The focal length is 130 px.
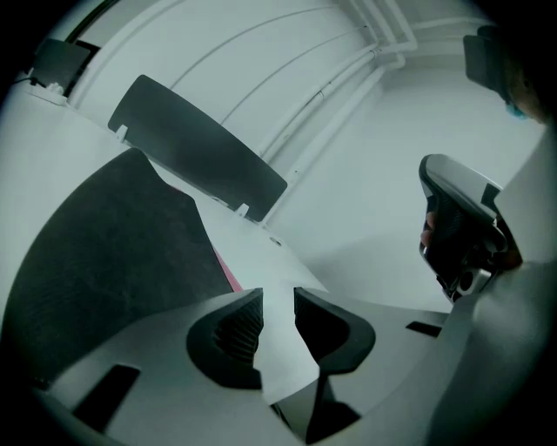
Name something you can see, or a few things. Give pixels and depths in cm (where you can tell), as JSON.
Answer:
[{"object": "desk mat", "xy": [113, 262]}, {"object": "white table", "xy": [63, 165]}, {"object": "pink underside", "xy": [227, 272], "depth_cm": 20.6}]

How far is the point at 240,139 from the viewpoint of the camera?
56.1cm

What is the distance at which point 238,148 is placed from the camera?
0.47 m

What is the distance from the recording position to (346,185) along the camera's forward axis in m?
0.66

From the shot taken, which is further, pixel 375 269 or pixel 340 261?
pixel 340 261

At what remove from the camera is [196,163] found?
429 millimetres

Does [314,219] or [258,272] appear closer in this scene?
[258,272]

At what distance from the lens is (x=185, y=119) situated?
0.34 meters

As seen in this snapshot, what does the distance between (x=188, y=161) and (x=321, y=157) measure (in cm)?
72.0

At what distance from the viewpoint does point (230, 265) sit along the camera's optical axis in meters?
0.24

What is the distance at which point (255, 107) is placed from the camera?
514 mm

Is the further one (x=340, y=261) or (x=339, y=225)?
(x=339, y=225)

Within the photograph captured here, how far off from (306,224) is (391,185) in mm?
478

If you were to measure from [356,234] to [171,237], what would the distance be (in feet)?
2.03

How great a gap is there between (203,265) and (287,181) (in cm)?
58.8

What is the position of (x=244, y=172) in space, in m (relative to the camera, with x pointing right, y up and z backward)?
(-0.142, 0.220, -0.522)

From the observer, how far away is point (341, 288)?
457 mm

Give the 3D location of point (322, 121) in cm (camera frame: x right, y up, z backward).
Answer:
(26.8, 62.9, -66.1)
